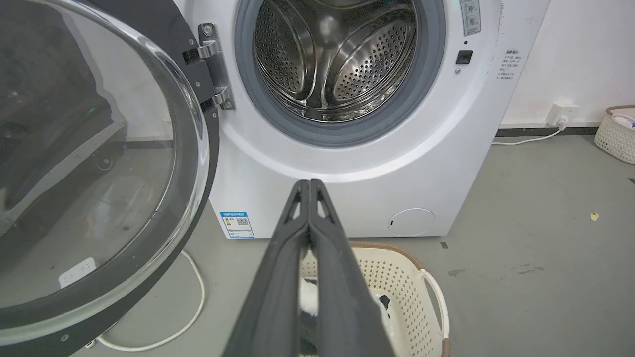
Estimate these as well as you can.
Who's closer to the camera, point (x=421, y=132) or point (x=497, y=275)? point (x=421, y=132)
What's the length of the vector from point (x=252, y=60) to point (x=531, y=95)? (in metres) 1.113 m
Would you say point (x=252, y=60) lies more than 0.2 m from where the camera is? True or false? true
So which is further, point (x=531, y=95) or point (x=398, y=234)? point (x=531, y=95)
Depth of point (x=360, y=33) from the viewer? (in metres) 0.657 m
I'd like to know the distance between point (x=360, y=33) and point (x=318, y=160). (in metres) 0.404 m
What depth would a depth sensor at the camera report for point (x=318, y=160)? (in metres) 0.514 m
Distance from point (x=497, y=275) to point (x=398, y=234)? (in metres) 0.255 m
